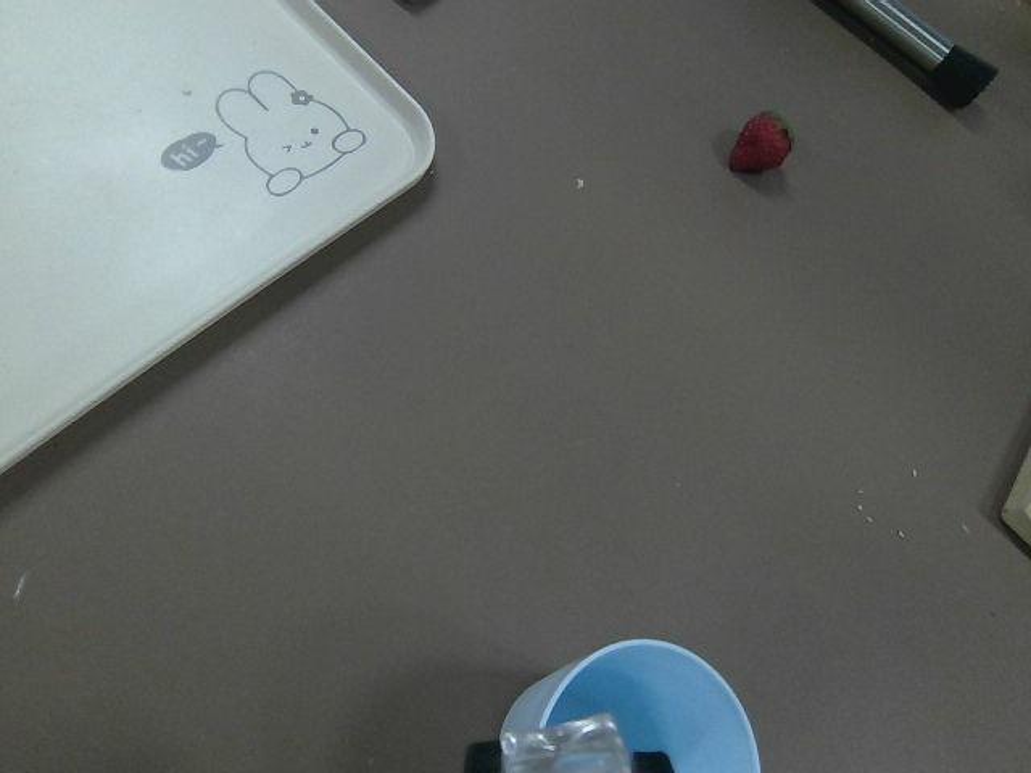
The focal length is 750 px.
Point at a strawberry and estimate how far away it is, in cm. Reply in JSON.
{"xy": [764, 140], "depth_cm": 43.0}
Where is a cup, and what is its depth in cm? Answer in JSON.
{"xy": [674, 707], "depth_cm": 27.0}
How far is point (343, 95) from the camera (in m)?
0.388
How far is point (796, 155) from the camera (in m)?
0.467
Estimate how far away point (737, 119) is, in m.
0.464
